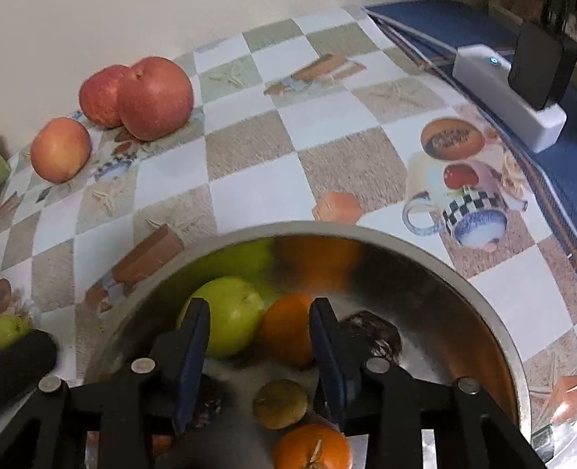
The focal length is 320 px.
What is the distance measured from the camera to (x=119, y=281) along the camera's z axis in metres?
0.204

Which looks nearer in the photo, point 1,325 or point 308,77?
point 1,325

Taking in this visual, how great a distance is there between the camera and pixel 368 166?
204 millimetres

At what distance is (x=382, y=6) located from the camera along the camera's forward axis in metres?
0.346

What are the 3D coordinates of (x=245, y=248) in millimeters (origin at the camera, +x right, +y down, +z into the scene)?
(-23, 7, 168)

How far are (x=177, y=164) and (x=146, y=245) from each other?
75mm

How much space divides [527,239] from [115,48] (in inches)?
18.84

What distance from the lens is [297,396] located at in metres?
0.136

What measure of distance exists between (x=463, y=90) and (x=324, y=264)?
22.1 cm

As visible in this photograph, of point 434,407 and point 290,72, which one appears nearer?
point 434,407

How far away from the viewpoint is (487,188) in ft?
0.595

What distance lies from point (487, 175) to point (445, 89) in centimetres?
9.1

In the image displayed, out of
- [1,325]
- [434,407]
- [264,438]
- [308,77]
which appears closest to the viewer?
[434,407]

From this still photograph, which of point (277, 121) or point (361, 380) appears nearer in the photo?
point (361, 380)

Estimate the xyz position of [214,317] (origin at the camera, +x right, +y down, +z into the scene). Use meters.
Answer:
(-0.034, 0.039, 0.142)

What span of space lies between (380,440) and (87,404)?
68 millimetres

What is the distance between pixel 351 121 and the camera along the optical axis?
0.734 ft

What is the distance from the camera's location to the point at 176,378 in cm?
6.9

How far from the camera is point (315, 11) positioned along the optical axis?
347 millimetres

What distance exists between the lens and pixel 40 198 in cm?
28.1

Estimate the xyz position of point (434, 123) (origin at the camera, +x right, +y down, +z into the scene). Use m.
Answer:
(0.112, -0.082, 0.208)

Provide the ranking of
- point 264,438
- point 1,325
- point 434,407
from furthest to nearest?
point 1,325
point 264,438
point 434,407

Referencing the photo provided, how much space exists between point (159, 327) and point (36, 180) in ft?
1.030
